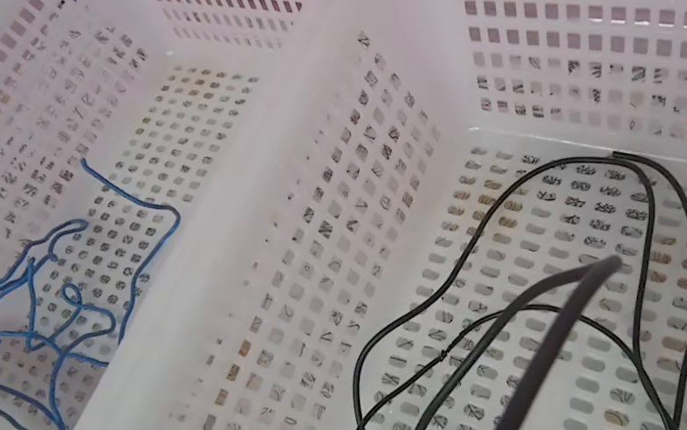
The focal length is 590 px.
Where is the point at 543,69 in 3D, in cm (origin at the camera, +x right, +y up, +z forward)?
(10.4, 6.9, 29.3)

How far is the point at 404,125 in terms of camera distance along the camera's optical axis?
0.32 metres

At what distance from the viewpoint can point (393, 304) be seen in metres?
0.31

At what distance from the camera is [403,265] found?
0.32 m

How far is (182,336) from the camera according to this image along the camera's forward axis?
241mm

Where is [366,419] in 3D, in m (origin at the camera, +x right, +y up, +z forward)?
(0.013, -0.094, 0.284)

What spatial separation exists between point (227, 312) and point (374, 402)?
0.09 meters

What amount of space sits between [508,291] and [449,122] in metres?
0.10

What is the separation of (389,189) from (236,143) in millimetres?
85

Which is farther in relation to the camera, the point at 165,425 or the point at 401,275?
the point at 401,275

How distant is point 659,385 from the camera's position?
238 millimetres

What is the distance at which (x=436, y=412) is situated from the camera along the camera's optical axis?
10.91 inches

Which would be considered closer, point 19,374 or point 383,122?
point 383,122

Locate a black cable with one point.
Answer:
(584, 280)

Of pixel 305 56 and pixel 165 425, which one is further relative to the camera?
pixel 305 56

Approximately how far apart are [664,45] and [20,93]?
0.41 metres

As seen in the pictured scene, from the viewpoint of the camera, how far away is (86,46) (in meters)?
0.47

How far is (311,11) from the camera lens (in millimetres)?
296
